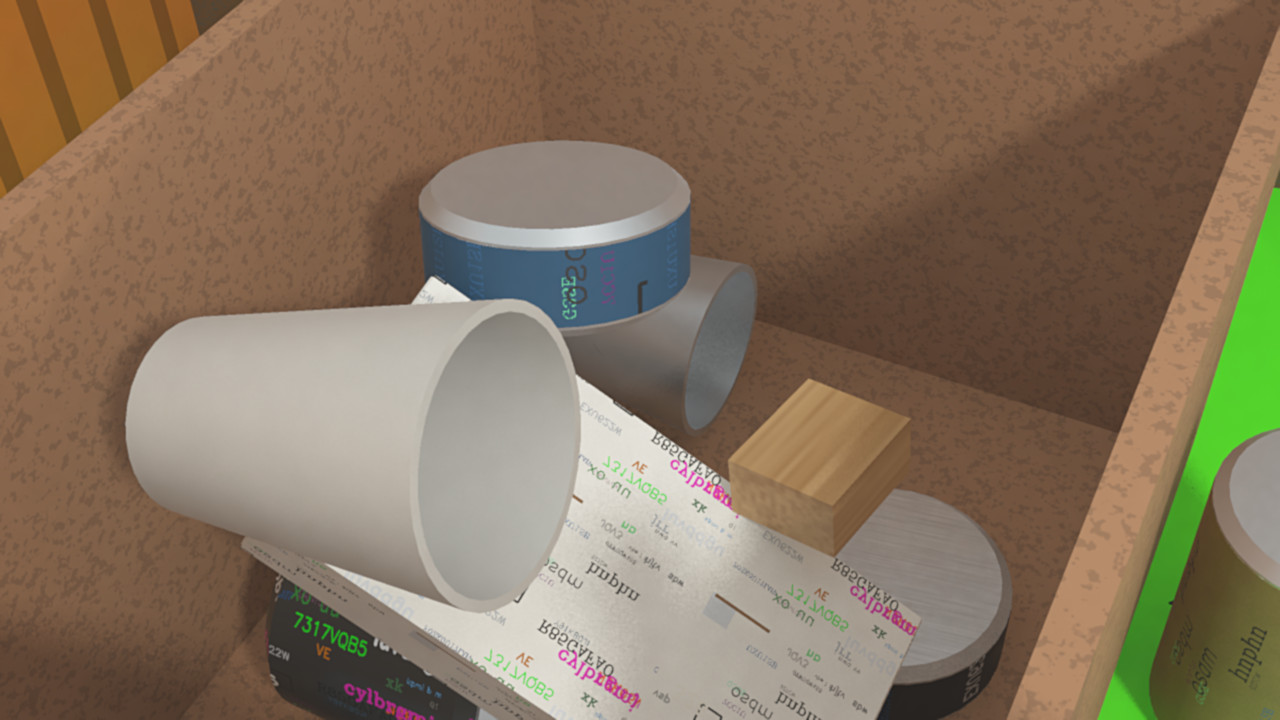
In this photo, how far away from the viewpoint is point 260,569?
57.8 cm

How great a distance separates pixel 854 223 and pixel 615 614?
0.24 m

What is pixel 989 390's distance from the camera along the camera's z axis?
65.9 centimetres

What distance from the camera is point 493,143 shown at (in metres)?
0.64

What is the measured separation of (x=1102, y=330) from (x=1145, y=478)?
0.28m

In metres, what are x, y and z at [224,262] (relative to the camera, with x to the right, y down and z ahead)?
(-0.132, -0.031, 0.503)

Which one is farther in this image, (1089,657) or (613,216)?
(613,216)

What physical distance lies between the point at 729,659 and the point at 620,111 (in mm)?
271

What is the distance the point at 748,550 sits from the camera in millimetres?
474

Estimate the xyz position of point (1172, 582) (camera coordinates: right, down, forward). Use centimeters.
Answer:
(19.9, 8.3, 59.1)

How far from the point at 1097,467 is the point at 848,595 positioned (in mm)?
191

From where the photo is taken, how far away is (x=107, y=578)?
1.631 feet

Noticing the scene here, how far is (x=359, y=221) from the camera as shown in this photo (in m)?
0.57

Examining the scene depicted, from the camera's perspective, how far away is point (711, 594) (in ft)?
1.53

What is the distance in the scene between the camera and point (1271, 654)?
0.48 metres

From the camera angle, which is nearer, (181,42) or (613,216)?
(613,216)

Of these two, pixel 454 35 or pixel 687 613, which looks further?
pixel 454 35
